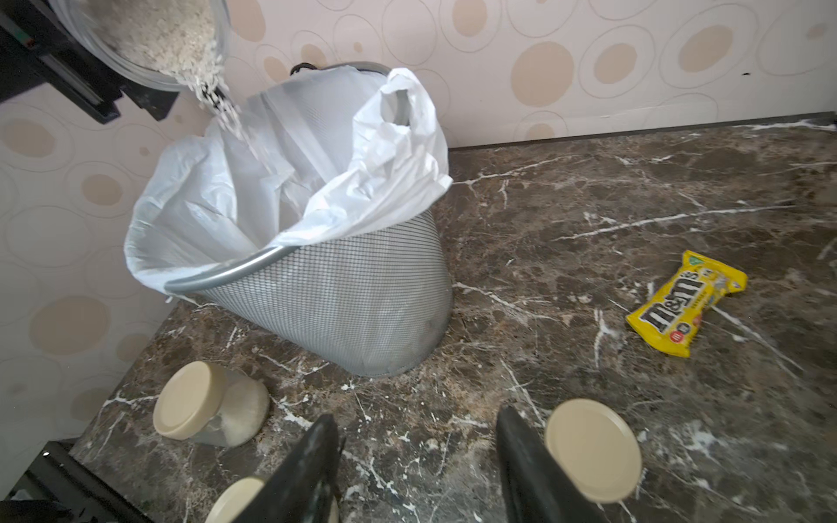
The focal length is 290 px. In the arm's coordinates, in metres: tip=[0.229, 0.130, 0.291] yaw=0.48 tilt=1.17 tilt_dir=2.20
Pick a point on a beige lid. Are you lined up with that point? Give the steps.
Beige lid: at (190, 398)
Going straight down, the gripper lands at: (505, 486)
Offset right in the image ≈ -0.343 m
Offset up in the image ≈ 0.075 m
Image right, in the arm's axes = (cos(yaw), sin(yaw)) = (cos(0.48), sin(0.48)) = (0.887, 0.462)
Image up, in the arm's axes = (-sin(yaw), cos(yaw)) = (-0.462, 0.887)
Move = offset right × image right + offset up × image up = -0.343 × (0.887, 0.462) + 0.075 × (-0.462, 0.887) = (-0.339, -0.092) m
Goal = tip + move = (0.229, 0.130) + (-0.339, -0.092) = (-0.110, 0.038) m
Distance to move = √((-0.339)² + (-0.092)²) = 0.351 m
Lined up (within 0.02 m)? 0.351 ≥ 0.02, so no
